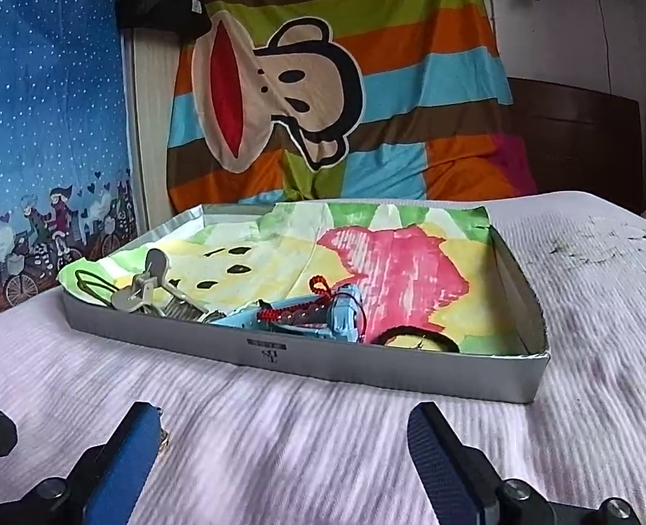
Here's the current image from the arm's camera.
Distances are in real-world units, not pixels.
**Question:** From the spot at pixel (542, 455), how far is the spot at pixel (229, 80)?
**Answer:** They're about 151.4cm apart.

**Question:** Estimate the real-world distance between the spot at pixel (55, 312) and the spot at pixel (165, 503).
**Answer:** 21.5cm or so.

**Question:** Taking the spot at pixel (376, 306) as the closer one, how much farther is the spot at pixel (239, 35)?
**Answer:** That's about 107.4cm.

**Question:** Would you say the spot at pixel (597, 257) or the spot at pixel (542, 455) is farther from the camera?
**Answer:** Looks like the spot at pixel (597, 257).

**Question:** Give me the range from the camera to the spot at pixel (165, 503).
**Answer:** 13.9cm.

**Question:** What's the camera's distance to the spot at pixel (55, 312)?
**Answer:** Maybe 27.3cm.

